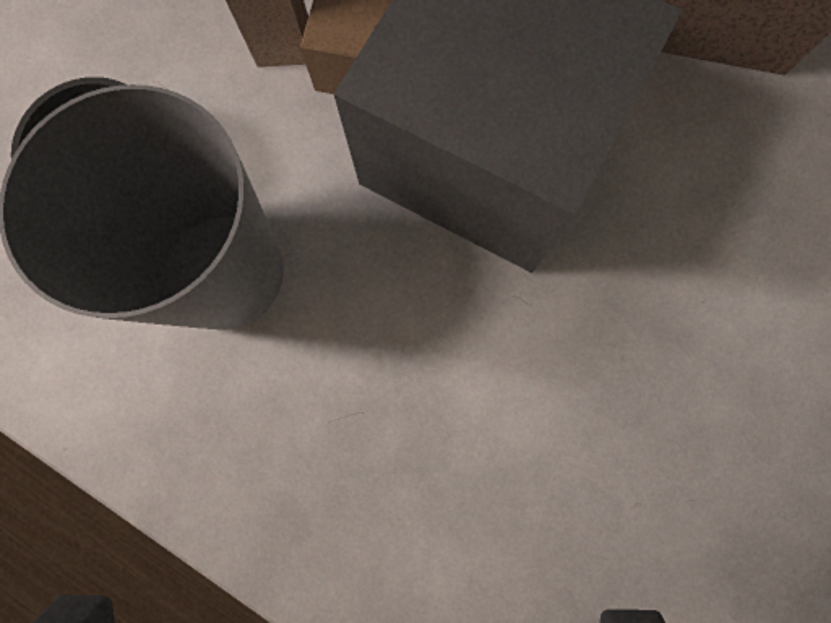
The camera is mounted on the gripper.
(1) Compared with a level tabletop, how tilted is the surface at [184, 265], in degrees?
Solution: Around 0 degrees
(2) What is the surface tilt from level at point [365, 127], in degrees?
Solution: Around 90 degrees
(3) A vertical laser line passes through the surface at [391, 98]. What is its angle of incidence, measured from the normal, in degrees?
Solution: Around 0 degrees
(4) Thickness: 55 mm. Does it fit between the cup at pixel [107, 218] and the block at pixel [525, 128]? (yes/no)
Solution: No
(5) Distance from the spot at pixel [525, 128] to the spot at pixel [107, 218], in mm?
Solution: Around 143 mm
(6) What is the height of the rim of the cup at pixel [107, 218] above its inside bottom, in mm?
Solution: Around 80 mm
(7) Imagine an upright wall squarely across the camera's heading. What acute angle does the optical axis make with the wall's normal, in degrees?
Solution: Around 79 degrees
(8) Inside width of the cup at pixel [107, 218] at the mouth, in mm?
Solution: Around 64 mm
